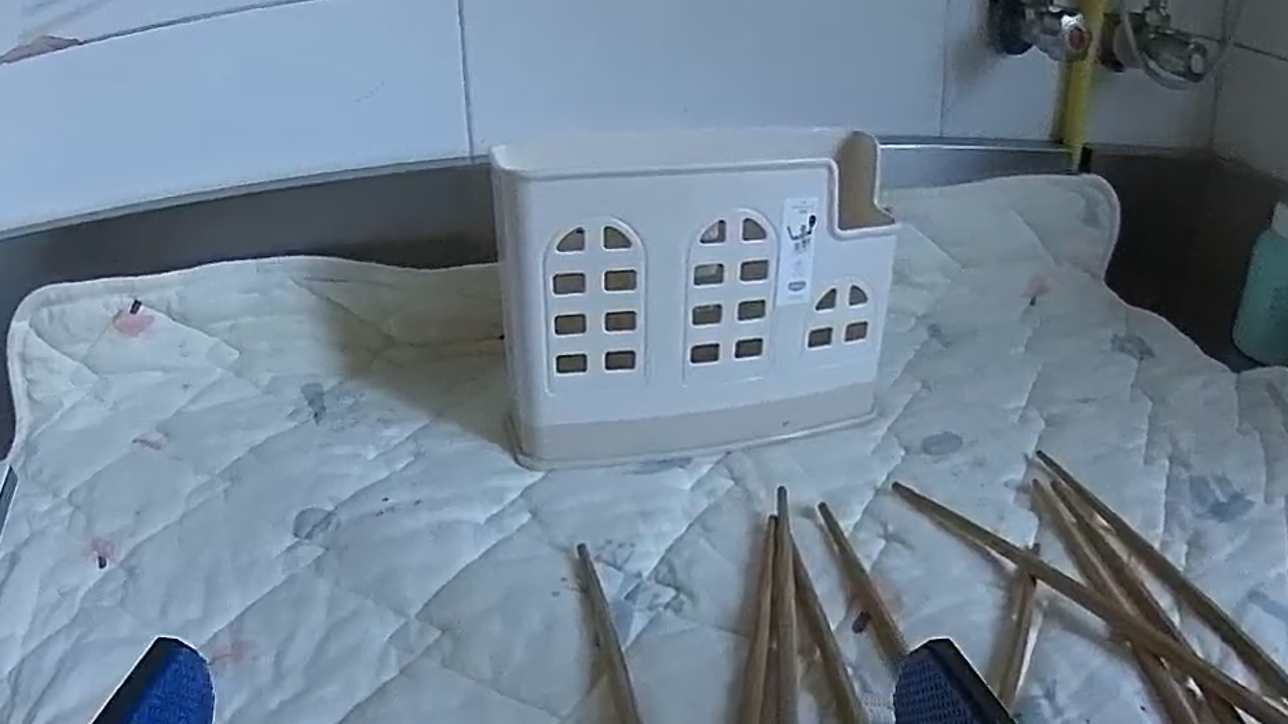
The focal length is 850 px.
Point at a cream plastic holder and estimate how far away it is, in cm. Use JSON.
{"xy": [695, 291], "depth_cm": 36.8}
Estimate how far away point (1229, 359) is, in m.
0.486
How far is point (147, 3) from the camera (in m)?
0.412
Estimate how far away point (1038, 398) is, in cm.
43.6
